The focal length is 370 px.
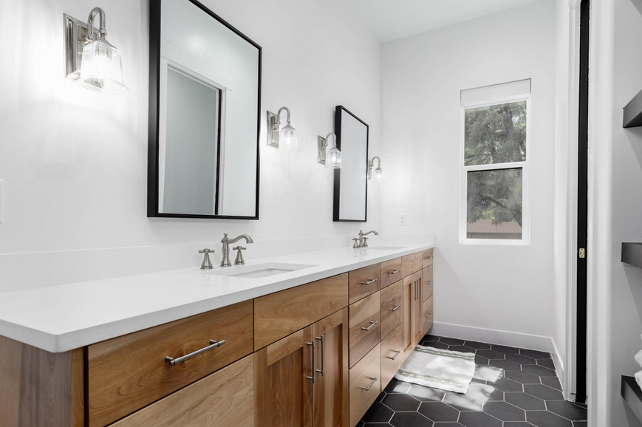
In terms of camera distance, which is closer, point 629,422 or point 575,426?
point 629,422

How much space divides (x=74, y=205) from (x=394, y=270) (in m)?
1.77

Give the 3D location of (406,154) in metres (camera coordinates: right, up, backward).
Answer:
(0.83, 0.58, -3.67)

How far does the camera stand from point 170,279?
4.15ft

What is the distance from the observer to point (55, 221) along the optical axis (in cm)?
112

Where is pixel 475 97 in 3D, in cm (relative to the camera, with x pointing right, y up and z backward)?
(138, 104, -342)

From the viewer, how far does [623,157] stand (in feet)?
4.24

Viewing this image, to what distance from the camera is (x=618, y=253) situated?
4.22ft

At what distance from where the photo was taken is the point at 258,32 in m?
2.05

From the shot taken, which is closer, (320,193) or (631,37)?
(631,37)

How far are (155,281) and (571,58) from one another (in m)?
2.53

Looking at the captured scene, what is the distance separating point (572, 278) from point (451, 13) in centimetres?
247

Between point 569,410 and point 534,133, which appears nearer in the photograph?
point 569,410

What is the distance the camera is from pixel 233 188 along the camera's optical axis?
71.5 inches

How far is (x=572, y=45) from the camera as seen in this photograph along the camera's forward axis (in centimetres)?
223

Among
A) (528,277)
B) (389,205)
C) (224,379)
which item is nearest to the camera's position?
(224,379)

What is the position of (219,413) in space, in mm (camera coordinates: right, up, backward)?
(-267, -526, -964)

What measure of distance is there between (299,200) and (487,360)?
6.19ft

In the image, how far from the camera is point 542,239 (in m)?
3.10

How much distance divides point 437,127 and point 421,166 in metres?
0.39

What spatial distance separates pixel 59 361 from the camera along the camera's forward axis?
662mm

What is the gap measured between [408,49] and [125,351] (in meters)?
3.74

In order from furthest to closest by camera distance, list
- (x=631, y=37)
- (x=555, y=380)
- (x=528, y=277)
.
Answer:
(x=528, y=277) → (x=555, y=380) → (x=631, y=37)
